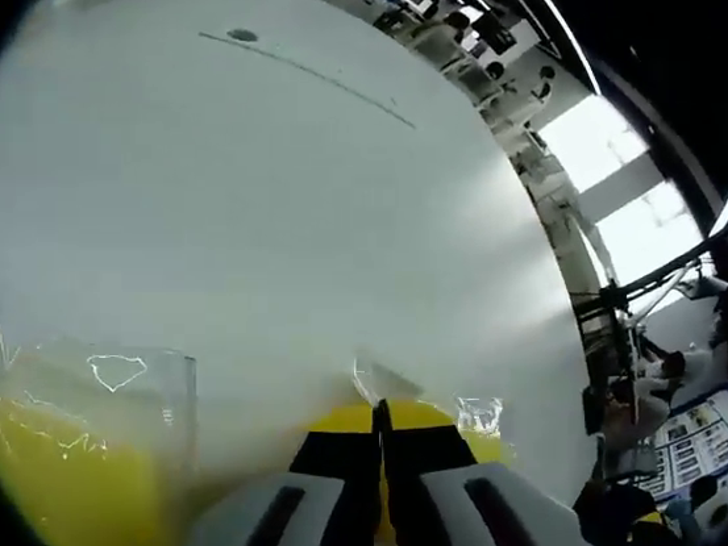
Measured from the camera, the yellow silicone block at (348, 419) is 0.089 m away.
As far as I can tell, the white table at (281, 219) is 0.155 m from the camera.
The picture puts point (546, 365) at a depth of 0.291 m.
